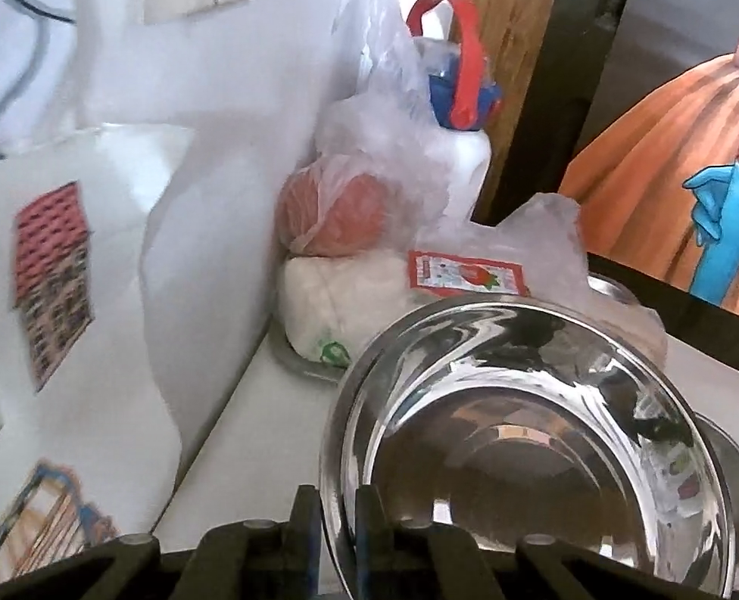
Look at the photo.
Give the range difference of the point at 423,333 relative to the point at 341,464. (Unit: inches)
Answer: 1.4
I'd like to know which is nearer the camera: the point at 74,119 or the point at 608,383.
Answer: point at 74,119
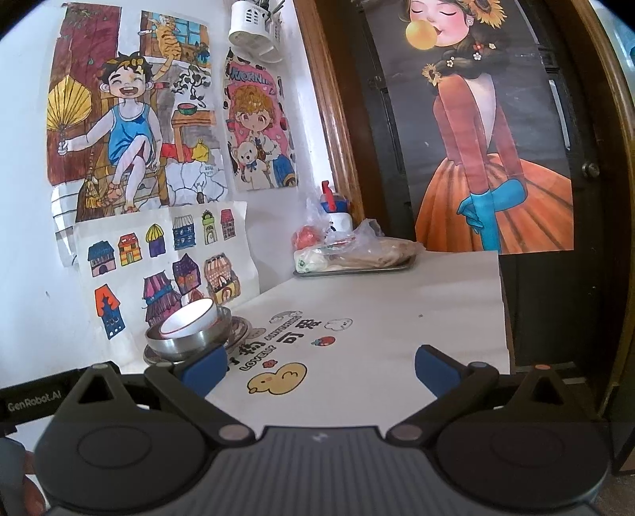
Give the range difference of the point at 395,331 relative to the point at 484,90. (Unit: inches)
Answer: -13.9
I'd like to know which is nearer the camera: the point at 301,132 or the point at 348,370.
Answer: point at 348,370
